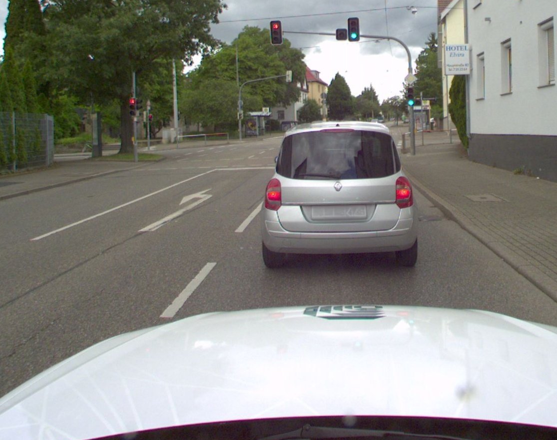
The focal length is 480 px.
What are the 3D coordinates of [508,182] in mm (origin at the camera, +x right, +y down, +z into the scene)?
(5033, -767, 10124)

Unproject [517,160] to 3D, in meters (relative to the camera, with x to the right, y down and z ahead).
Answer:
(6.11, -1.45, 11.67)

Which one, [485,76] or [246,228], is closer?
[246,228]

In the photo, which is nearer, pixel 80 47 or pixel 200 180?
pixel 200 180

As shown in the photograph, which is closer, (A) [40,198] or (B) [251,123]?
(A) [40,198]

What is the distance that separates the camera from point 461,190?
380 inches

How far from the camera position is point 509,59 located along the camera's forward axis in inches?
477

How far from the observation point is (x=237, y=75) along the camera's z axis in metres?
60.2

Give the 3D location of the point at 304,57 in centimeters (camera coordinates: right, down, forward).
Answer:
(382, -2312, 6732)

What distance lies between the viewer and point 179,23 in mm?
24924

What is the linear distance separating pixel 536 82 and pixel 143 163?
17.8 meters

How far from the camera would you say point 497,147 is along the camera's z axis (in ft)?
42.8

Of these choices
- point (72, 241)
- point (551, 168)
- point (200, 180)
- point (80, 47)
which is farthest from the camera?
point (80, 47)

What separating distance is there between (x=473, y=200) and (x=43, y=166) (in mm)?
17837

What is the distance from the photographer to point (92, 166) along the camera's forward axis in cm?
2249

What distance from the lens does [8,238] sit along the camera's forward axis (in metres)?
7.96

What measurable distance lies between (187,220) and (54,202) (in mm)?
5101

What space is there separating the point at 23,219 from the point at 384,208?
7.47 m

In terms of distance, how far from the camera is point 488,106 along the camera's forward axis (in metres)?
13.5

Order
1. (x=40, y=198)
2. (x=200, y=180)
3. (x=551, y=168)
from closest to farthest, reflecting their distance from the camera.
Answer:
(x=551, y=168) → (x=40, y=198) → (x=200, y=180)

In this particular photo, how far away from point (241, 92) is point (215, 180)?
39.7m

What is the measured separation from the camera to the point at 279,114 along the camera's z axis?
72.1m

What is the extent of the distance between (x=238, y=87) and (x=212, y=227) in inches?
1864
